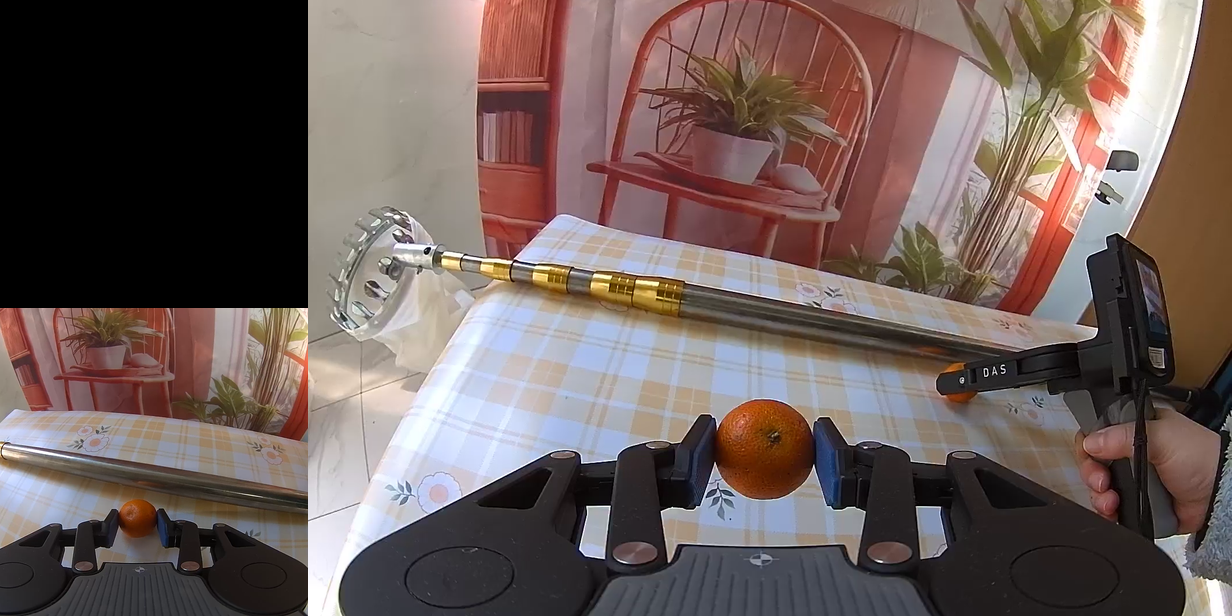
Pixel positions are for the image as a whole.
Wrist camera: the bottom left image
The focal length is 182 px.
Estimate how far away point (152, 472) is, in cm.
18.2
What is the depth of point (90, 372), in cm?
55.7
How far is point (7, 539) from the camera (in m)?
0.168
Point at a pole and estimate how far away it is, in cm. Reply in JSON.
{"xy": [146, 476], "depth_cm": 18.3}
